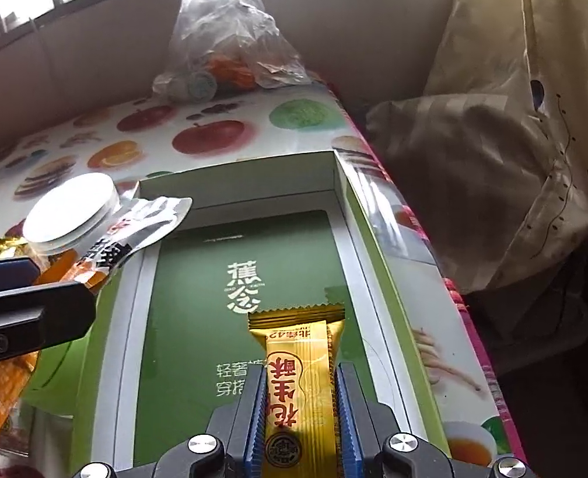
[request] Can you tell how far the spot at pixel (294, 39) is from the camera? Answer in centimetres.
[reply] Approximately 55.5 centimetres
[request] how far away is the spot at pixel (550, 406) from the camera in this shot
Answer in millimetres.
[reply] Approximately 544 millimetres
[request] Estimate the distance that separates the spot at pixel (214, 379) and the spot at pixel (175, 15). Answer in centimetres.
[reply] Approximately 58.1 centimetres
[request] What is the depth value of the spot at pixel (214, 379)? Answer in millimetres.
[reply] Approximately 164 millimetres
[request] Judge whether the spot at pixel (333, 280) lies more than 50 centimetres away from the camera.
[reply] Nope
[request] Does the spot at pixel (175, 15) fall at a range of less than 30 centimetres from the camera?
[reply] Nope
